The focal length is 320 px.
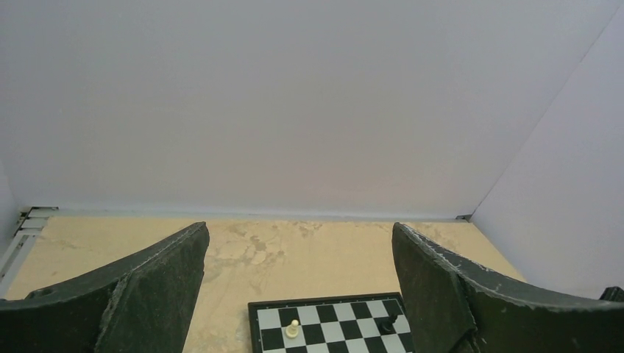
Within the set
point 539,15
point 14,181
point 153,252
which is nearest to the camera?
point 153,252

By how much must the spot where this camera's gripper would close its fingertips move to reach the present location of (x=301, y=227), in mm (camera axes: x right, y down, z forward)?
(-30, 93, 623)

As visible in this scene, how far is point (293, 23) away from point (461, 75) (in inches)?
15.74

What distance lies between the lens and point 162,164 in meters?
0.641

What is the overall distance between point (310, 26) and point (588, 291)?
2.814 feet

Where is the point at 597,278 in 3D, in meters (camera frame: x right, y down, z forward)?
(0.645, 0.228, 0.720)

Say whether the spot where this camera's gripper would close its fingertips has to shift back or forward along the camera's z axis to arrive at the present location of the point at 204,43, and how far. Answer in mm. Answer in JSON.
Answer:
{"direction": "forward", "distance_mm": 384}

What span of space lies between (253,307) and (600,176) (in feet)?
2.715

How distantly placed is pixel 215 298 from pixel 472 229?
78.4 cm

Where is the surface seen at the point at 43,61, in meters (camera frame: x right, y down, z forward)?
(-0.426, -0.183, 0.486)

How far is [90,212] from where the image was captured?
641 millimetres

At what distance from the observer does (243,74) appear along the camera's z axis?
0.580 meters

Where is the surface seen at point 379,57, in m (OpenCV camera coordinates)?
(0.125, -0.243, 0.630)

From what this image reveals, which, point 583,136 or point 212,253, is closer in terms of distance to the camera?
point 212,253

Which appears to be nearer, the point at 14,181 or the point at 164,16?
the point at 164,16

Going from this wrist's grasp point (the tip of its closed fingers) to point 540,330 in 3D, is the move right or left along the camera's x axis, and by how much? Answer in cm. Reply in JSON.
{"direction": "right", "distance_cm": 4.5}

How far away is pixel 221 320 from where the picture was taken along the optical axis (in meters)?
0.526

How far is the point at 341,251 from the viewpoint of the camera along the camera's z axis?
0.741 metres

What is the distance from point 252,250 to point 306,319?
0.195 m

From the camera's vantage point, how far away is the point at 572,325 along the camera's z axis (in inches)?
1.82

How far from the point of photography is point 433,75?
2.255ft

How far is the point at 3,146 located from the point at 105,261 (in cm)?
26.2

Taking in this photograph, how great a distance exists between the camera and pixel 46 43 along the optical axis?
0.474 metres

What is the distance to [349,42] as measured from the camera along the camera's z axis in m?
0.596

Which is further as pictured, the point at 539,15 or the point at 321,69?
the point at 539,15

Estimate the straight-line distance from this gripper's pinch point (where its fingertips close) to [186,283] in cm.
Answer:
5.3

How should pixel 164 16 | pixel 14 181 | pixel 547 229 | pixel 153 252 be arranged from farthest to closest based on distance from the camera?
pixel 547 229
pixel 14 181
pixel 164 16
pixel 153 252
